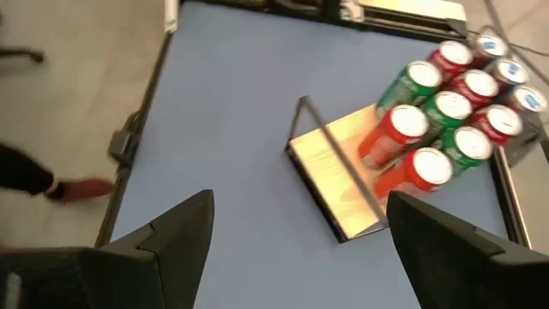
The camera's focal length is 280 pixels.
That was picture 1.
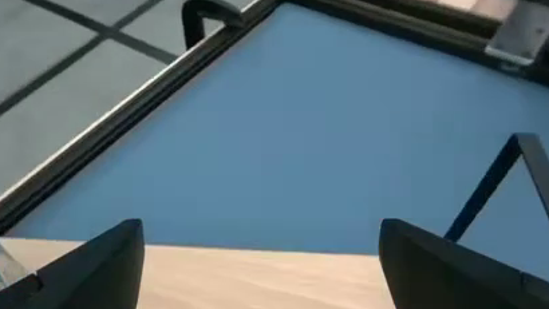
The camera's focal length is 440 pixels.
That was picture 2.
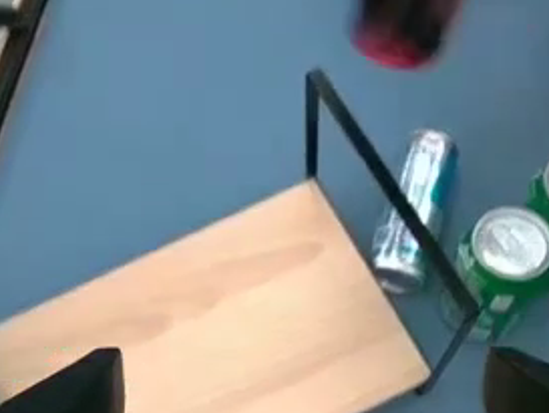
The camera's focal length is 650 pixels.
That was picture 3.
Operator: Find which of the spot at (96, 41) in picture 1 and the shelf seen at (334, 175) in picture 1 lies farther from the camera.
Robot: spot at (96, 41) in picture 1
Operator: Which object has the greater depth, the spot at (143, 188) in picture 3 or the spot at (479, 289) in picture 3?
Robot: spot at (143, 188) in picture 3
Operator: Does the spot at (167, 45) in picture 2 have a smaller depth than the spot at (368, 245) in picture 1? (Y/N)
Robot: N.
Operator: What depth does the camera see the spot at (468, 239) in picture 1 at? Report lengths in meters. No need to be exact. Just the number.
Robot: 0.07
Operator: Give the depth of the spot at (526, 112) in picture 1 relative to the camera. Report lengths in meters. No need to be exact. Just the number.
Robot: 0.44
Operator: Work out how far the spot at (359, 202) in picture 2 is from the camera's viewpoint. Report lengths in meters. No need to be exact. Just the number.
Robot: 0.44
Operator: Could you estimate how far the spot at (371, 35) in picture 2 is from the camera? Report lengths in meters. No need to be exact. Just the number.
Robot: 0.62
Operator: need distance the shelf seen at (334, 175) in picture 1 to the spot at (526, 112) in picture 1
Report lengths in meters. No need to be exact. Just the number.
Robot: 0.32
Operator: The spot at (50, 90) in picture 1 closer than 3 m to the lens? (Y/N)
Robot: Y.
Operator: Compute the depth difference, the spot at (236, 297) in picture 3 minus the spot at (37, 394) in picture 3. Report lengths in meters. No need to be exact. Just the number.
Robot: 0.45
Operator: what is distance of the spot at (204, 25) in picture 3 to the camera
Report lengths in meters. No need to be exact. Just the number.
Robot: 0.75
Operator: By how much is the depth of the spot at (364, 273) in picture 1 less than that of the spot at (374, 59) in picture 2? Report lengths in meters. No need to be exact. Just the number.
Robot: 0.12
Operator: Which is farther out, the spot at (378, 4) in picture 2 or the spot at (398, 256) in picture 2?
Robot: spot at (378, 4) in picture 2
